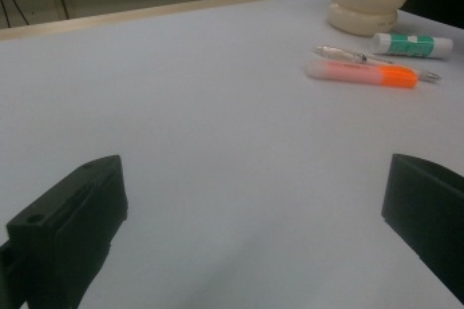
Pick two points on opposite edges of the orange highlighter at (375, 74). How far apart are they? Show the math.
Physical span ≈ 12.2 cm
Edge pixels: (305, 68), (417, 78)
Span in the image = sqrt((417 - 305)^2 + (78 - 68)^2) = 112 px
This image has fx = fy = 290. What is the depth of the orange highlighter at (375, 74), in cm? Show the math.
Depth = focal length * physical span / span in the image = 290 * 12.2 / 112 = 31.6 cm
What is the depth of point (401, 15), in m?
0.517
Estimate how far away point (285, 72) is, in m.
0.325
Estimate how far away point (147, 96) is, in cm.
27.1
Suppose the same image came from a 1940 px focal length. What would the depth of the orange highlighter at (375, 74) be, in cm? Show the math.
Depth = focal length * physical span / span in the image = 1940 * 12.2 / 112 = 211.3 cm
